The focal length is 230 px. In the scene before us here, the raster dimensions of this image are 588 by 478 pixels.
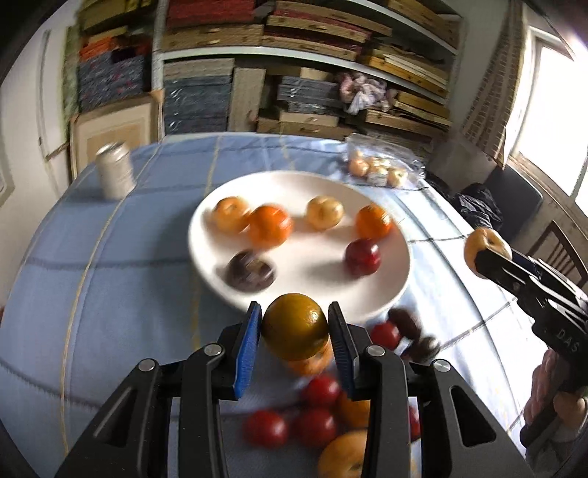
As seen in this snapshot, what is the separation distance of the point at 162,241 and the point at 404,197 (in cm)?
44.3

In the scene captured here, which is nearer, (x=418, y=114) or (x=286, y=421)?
(x=286, y=421)

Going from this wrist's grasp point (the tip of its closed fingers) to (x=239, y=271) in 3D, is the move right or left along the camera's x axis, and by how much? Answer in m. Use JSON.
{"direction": "left", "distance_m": 0.049}

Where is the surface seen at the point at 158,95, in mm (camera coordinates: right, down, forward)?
(-713, -806, 803)

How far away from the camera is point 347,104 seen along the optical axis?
3.537 feet

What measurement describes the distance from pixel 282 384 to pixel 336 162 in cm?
45.8

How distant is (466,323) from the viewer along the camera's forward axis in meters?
0.223

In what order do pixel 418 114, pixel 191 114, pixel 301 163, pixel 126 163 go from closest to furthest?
pixel 126 163 → pixel 301 163 → pixel 191 114 → pixel 418 114

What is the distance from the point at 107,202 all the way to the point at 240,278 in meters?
0.308

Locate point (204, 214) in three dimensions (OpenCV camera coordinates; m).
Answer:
(-0.105, -0.042, 0.245)

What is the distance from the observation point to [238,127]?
1154mm

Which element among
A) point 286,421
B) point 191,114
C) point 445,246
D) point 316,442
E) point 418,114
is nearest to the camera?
point 316,442

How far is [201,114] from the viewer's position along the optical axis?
102.7 centimetres

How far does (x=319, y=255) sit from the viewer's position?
259mm

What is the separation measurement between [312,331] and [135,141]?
4.322ft

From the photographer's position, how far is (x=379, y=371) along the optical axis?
6.7 centimetres

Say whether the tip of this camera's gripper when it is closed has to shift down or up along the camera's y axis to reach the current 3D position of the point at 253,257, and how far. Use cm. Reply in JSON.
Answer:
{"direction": "up", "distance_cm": 2.8}

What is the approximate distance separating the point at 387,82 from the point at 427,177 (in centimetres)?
73.0

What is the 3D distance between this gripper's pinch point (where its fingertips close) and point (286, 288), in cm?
8.9

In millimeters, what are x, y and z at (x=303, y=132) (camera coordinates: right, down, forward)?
(45, -693, 1210)

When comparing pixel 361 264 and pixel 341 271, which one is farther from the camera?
pixel 341 271

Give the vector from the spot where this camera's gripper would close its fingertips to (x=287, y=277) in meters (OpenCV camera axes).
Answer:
(-0.008, -0.007, 0.100)

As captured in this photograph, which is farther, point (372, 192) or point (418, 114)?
point (418, 114)

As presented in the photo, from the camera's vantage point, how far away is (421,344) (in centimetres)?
16.4

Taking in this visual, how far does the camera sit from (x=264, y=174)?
323mm

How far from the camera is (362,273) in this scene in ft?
0.751

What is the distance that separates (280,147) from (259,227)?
345mm
